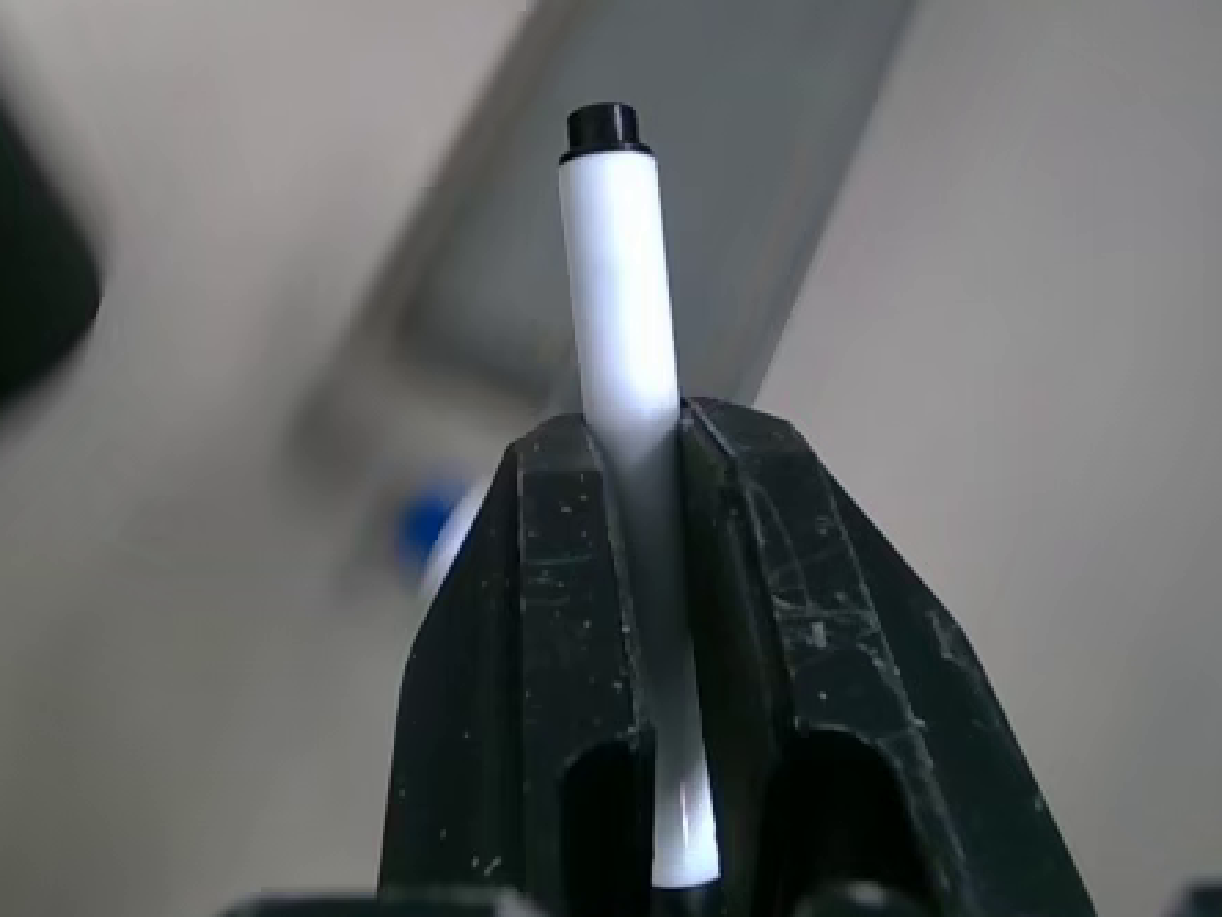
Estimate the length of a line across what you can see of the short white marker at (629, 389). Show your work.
Physical span ≈ 6.5 cm
Endpoints: (601, 104), (680, 885)
Apparent span = √((680 − 601)² + (885 − 104)²) = 785 px
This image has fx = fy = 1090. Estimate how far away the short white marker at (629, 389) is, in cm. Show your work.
Distance = focal length × physical span ÷ apparent span = 1090 × 6.5 ÷ 785 = 9.0 cm
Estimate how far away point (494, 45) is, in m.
0.21
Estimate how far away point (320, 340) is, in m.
0.18
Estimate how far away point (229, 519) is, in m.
0.17
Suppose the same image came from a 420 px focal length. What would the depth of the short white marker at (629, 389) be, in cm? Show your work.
Distance = focal length × physical span ÷ apparent span = 420 × 6.5 ÷ 785 = 3.5 cm
